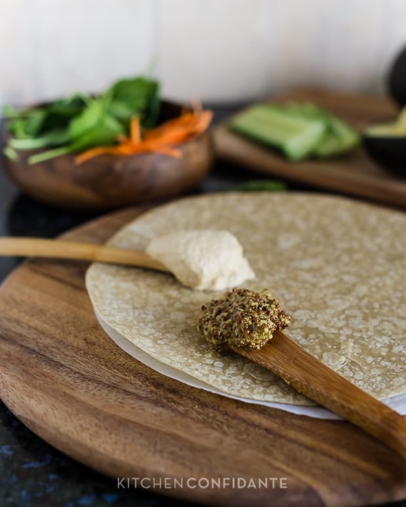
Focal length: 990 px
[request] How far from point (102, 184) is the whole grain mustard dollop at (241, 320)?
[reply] roughly 19.4 cm
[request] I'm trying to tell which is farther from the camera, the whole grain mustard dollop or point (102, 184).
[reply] point (102, 184)
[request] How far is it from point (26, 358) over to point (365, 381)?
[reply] roughly 17.8 cm
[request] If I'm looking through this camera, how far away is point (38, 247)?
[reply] roughly 59.8 cm
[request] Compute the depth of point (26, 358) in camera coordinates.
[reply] roughly 52.5 cm
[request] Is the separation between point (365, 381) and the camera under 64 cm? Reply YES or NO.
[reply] YES
